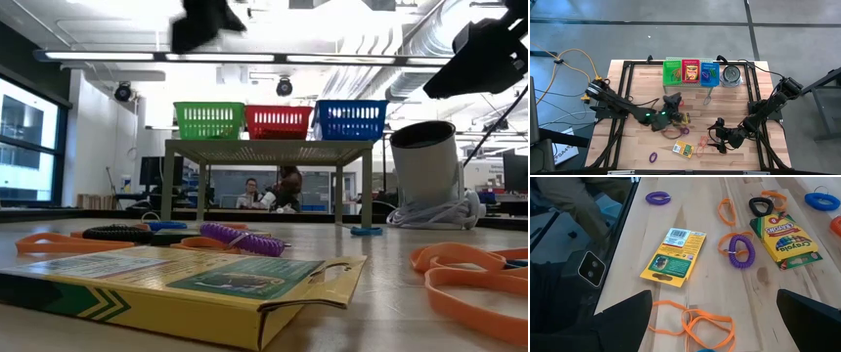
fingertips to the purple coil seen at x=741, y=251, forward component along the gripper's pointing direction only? 17.5 centimetres
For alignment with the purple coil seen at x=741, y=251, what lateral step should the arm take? right by 5.4 centimetres
